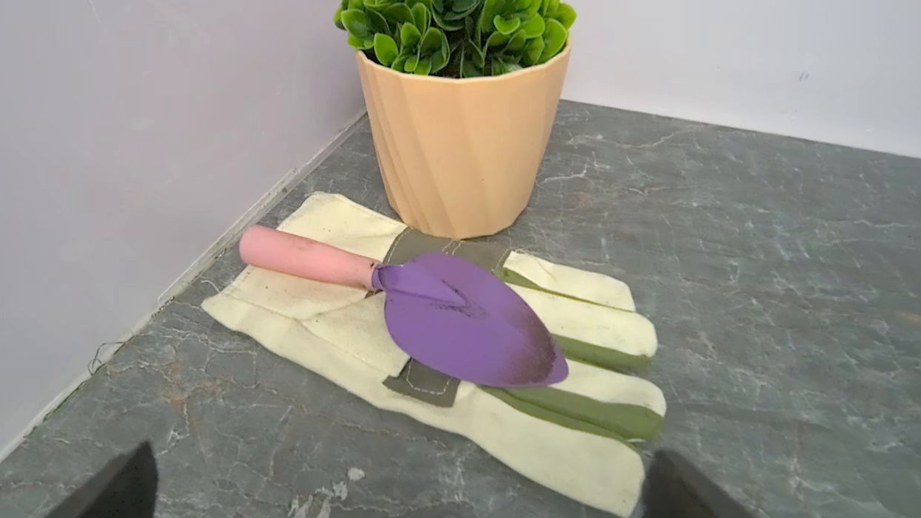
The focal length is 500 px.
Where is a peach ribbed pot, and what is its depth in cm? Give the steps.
Location: (459, 148)
Edge pixels: (375, 147), (548, 138)
Size in pixels = √((548 − 375)² + (147 − 138)²) = 173 px
True size ≈ 11.1 cm
Distance from the camera = focal length × true size ÷ size in pixels = 500 × 11.1 ÷ 173 = 32.1 cm
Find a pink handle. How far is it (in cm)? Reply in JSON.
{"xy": [309, 256], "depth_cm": 31.1}
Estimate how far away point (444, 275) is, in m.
0.287
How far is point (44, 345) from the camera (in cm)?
31.5
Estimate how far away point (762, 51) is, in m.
0.440
